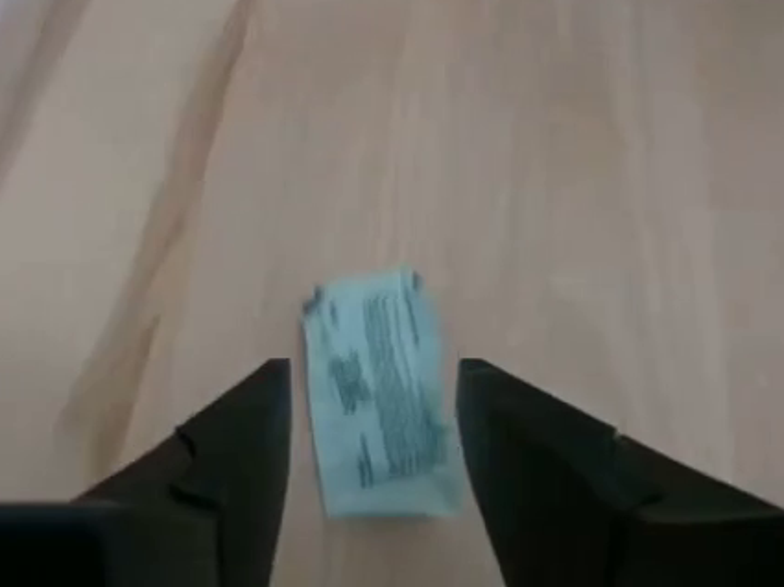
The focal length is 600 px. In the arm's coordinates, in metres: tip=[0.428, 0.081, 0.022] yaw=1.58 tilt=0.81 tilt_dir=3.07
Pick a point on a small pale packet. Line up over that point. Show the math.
Small pale packet: pixel (384, 397)
Where the gripper would land: (350, 419)
Gap right in the image ≈ 0.008 m
Gap up in the image ≈ 0.005 m
Image right, in the arm's axes = (cos(yaw), sin(yaw)) = (cos(1.58), sin(1.58)) = (-0.009, 1.000)
Image up, in the arm's axes = (-sin(yaw), cos(yaw)) = (-1.000, -0.009)
Move = gap right × image right + gap up × image up = 0.008 × (-0.009, 1.000) + 0.005 × (-1.000, -0.009) = (-0.005, 0.008) m
Goal = tip + move = (0.428, 0.081) + (-0.005, 0.008) = (0.423, 0.089) m
Distance to move = √((-0.005)² + 0.008²) = 0.009 m
Lined up before the move (within 0.02 m)? 0.009 < 0.02, so yes
